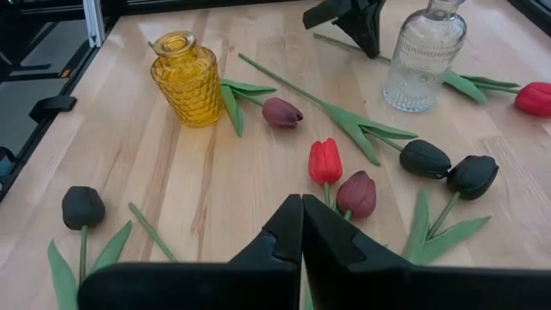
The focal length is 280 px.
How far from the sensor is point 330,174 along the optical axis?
26.5 centimetres

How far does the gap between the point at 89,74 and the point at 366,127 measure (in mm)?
423

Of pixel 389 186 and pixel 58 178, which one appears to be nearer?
pixel 389 186

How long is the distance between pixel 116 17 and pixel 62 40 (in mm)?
2272

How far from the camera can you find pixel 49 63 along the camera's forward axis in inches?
78.87

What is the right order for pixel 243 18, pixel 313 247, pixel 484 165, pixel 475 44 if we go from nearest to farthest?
pixel 313 247, pixel 484 165, pixel 475 44, pixel 243 18

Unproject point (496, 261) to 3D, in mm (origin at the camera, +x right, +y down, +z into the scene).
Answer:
(181, 87, 228)

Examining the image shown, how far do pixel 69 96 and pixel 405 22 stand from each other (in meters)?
0.45

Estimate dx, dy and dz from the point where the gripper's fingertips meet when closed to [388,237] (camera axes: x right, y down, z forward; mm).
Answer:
(89, 53, 137)

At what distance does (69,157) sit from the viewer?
0.33 metres

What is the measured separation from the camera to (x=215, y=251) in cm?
25.0

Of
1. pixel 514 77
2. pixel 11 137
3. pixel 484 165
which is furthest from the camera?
pixel 11 137

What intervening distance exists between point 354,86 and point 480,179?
18.7cm

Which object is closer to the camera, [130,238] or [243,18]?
[130,238]

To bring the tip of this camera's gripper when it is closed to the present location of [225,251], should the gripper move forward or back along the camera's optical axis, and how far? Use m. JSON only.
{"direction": "forward", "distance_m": 0.140}

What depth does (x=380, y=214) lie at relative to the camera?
0.26 metres

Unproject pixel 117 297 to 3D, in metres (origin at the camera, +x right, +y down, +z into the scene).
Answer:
(-0.021, 0.018, 0.036)

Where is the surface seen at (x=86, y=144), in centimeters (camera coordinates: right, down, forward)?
(-23.6, -1.5, 34.2)

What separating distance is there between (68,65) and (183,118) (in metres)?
2.23

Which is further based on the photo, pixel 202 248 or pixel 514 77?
pixel 514 77

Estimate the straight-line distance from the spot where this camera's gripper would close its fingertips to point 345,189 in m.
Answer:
0.15

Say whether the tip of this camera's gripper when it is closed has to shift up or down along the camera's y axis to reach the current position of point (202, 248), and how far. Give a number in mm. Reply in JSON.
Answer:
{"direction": "down", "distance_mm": 65}

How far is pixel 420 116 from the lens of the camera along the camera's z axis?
0.33 metres

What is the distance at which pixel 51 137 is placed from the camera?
35.4cm

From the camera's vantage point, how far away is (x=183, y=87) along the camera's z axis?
0.30 meters

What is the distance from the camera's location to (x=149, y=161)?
31.8cm

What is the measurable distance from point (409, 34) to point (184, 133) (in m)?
0.27
